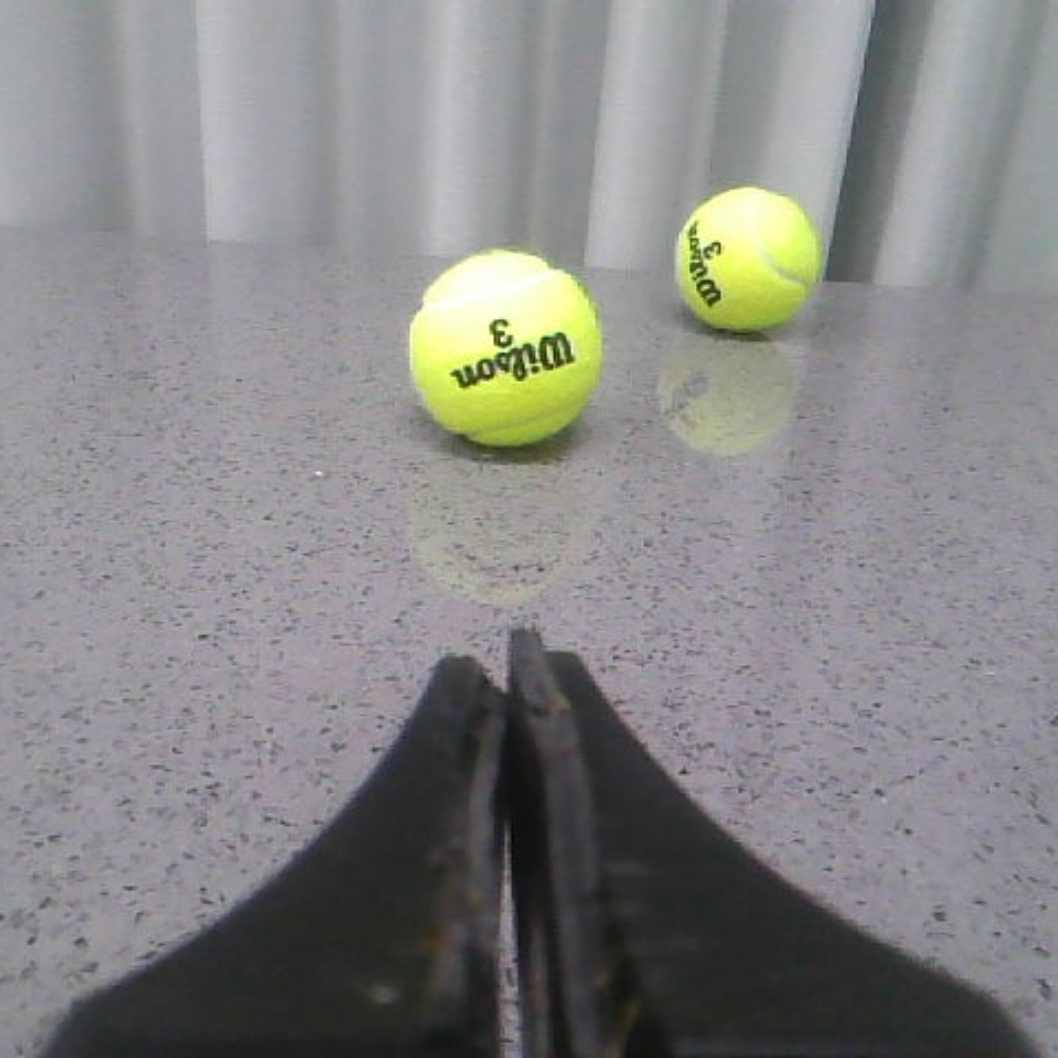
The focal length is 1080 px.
What would you say the width of the plain yellow-green ball near (508, 340) is?
Answer: 6.4 centimetres.
